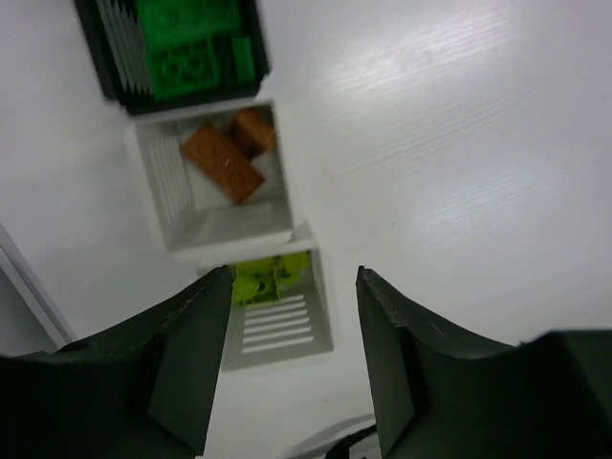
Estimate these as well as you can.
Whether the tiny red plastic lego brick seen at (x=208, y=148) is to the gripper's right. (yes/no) No
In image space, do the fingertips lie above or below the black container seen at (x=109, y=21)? Below
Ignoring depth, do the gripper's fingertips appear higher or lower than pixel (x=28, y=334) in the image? Higher
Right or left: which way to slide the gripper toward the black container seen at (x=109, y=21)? Left
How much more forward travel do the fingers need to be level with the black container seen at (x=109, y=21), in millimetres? 125mm
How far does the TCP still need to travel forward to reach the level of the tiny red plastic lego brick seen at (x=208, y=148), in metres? 0.151m
